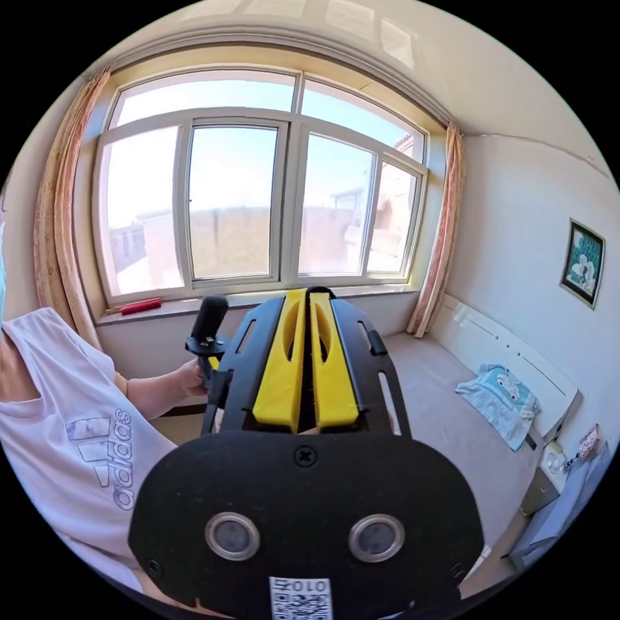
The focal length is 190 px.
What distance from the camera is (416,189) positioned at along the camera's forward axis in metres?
1.779

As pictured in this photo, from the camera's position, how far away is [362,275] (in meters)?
1.853

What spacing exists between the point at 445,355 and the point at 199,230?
2750 mm

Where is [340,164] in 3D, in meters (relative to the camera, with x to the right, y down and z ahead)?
(0.261, -1.273, 1.346)

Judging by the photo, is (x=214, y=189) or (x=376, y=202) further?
(x=376, y=202)

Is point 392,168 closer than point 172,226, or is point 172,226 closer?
point 172,226

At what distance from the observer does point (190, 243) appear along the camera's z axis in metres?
1.163

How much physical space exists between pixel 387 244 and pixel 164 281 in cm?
220.7

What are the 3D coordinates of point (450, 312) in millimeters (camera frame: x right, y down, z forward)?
(1772, 14, 1969)

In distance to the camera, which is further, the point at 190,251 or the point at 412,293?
the point at 412,293

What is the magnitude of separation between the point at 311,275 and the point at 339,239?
0.442 meters

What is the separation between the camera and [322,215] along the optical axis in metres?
1.493

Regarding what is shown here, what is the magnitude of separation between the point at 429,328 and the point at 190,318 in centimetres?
266.1

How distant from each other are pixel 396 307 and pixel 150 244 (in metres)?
2.384

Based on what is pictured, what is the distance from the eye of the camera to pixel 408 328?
2.192 metres

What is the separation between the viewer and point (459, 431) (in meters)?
0.991

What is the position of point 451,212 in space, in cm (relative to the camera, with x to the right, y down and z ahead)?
(155.0, -108.8, 154.9)

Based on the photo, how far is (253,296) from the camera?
132.4 centimetres

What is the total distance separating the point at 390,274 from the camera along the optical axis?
2140 millimetres

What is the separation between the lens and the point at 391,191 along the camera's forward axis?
1689 mm

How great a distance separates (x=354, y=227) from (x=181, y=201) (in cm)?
148.4
